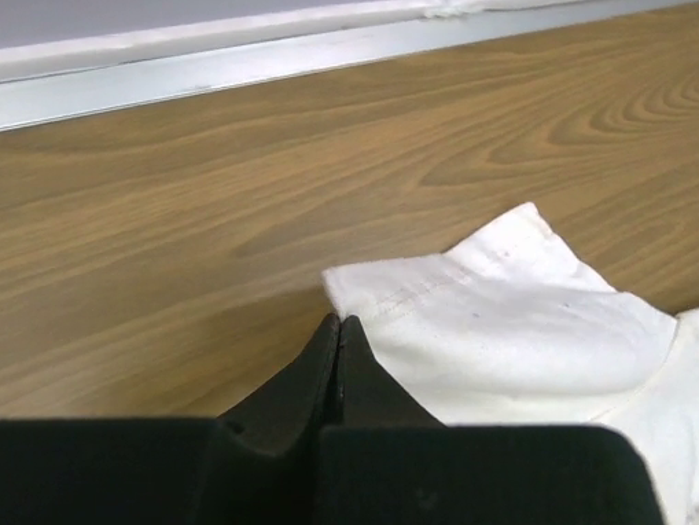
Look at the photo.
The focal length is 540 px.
[request] Estimate how far from the lens the surface at (118, 232) is. Measure in inches.
[reply] 8.3 in
[request] Does the gap between the lens and the surface at (65, 455) exceed 0.8 in? (Y/N)
[reply] Y
[request] I need to know: is the surface at (88, 425) nearer the camera than the surface at (35, 13) is? (Y/N)
[reply] Y
[request] What's the z-distance of the surface at (503, 131) from the camera? Measure in inches.
[reply] 11.4 in
